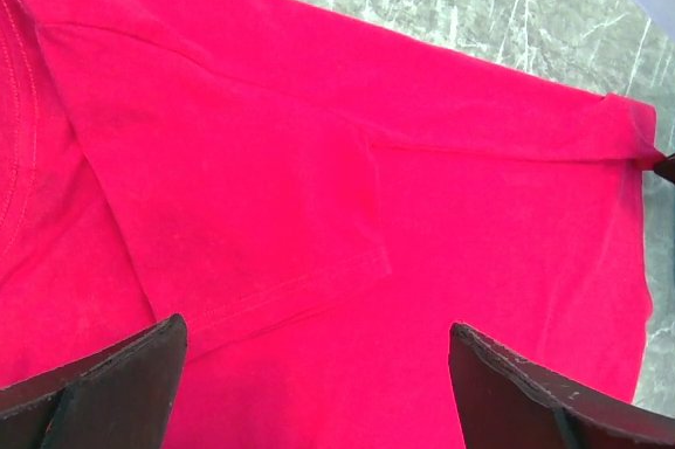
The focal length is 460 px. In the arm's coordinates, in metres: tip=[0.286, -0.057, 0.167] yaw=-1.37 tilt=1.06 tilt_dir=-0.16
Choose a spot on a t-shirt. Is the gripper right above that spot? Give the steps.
T-shirt: at (267, 167)
Spot straight below the gripper: (195, 320)
Offset right in the picture ~ 0.043 m
Offset up in the picture ~ 0.099 m
Picture right, in the arm's axes = (cos(yaw), sin(yaw)) = (cos(-1.37), sin(-1.37)) = (0.199, -0.980)
Picture up, in the arm's axes = (-sin(yaw), cos(yaw)) = (0.980, 0.199)
Move = offset right * picture right + offset up * picture up = 0.043 * (0.199, -0.980) + 0.099 * (0.980, 0.199) = (0.106, -0.022) m
New position = tip + move = (0.286, -0.057) + (0.106, -0.022) = (0.392, -0.079) m
Distance to move = sqrt(0.106**2 + (-0.022)**2) = 0.108 m
Lined up (within 0.02 m)? 0.108 >= 0.02, so no
